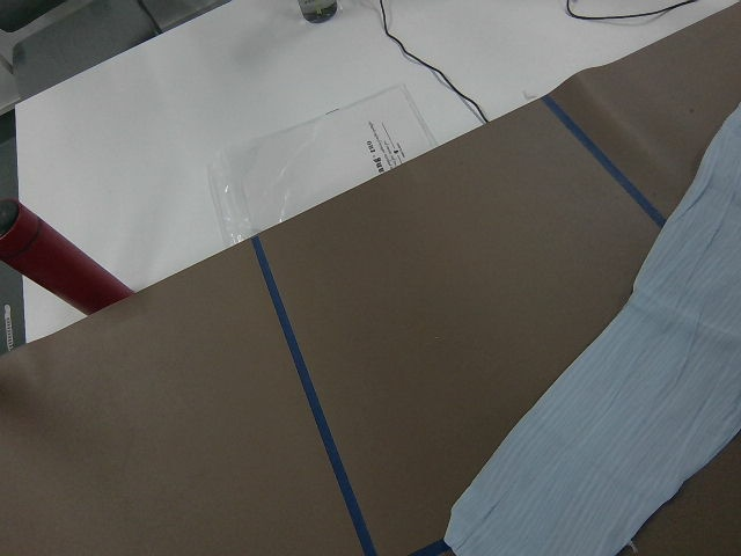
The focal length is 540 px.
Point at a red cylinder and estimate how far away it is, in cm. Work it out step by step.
Location: (31, 246)
Opposite edges: (38, 282), (70, 242)
Size in pixels = sqrt((70 - 38)^2 + (282 - 242)^2) = 51 px
True size ≈ 5.9 cm
Depth = focal length * true size / size in pixels = 540 * 5.9 / 51 = 62.5 cm
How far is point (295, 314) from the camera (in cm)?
59.4
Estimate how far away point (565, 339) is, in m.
0.516
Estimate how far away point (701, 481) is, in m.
0.436
